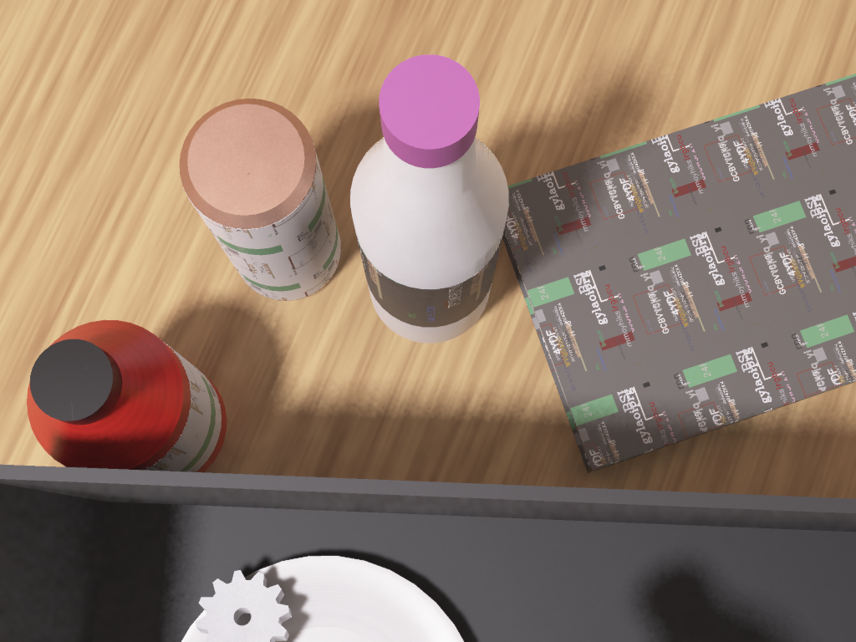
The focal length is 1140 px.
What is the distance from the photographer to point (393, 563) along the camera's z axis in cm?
53.4

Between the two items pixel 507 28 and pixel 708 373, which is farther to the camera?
pixel 507 28

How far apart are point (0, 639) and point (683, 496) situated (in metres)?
0.249

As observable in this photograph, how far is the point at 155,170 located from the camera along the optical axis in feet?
1.893

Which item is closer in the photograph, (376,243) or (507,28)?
(376,243)

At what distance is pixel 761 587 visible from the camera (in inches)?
20.93

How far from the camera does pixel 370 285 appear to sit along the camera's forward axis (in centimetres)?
50.5

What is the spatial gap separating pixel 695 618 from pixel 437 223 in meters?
0.249

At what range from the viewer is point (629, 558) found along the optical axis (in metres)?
0.534

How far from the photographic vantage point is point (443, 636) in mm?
514

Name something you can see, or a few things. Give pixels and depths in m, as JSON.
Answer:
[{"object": "can", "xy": [262, 196], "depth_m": 0.434}]

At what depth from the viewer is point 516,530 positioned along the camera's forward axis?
537mm

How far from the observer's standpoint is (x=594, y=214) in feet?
1.815

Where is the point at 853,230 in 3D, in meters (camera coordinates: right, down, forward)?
(0.206, -0.044, 0.551)

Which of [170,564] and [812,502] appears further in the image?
[170,564]

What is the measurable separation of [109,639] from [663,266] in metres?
0.314

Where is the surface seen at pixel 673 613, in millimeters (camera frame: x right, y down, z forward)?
(114, 136, 529)

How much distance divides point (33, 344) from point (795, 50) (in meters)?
0.414
